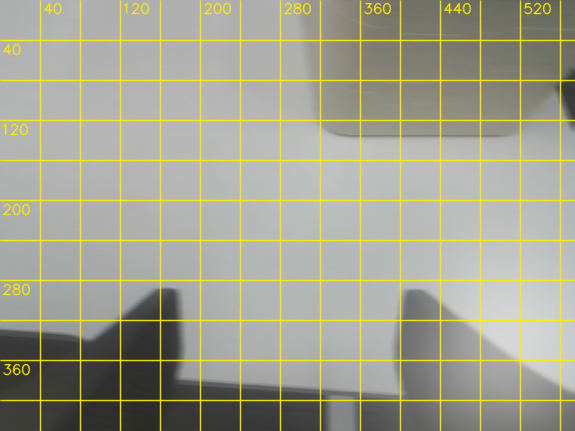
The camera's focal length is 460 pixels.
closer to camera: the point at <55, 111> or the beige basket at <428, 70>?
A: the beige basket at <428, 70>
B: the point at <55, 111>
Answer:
A: the beige basket at <428, 70>
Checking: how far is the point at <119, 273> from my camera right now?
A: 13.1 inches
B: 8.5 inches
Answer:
A: 13.1 inches
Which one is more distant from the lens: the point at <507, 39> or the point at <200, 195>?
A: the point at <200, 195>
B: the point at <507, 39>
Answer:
A: the point at <200, 195>
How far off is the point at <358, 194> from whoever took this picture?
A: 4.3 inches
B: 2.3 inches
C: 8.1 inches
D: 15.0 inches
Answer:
D: 15.0 inches
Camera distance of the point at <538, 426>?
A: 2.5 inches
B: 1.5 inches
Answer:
A: 2.5 inches
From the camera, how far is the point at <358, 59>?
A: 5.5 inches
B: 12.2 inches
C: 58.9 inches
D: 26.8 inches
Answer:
B: 12.2 inches
